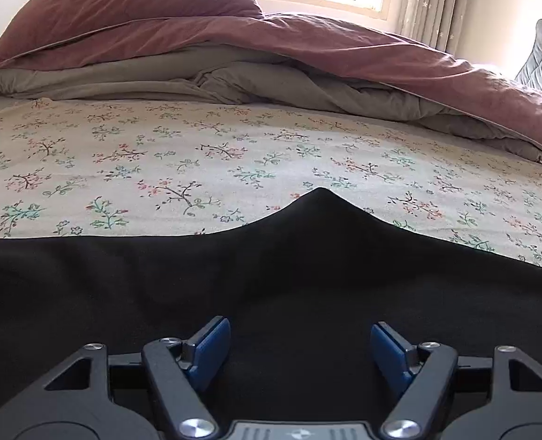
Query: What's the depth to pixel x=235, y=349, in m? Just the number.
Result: 0.139
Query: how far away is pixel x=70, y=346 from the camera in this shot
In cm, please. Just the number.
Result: 12.1
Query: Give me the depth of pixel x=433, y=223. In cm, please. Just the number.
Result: 28.5
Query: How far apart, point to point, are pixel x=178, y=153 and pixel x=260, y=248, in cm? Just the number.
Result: 21.4
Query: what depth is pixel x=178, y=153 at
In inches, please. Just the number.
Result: 14.2
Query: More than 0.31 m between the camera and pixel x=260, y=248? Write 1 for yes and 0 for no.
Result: 0
